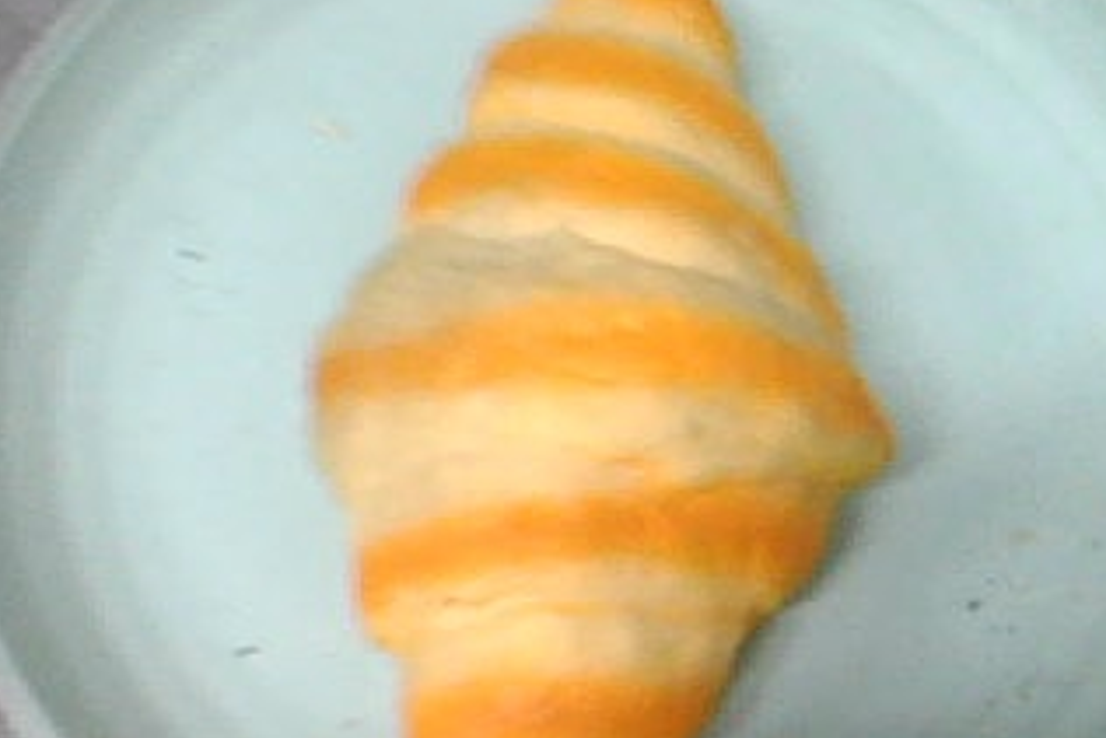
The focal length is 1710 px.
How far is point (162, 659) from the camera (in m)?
0.260
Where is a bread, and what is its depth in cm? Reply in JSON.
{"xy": [596, 414], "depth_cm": 22.7}
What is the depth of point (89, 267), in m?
0.286
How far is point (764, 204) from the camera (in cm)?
25.7
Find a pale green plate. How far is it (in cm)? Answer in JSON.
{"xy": [1030, 222], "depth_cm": 28.5}
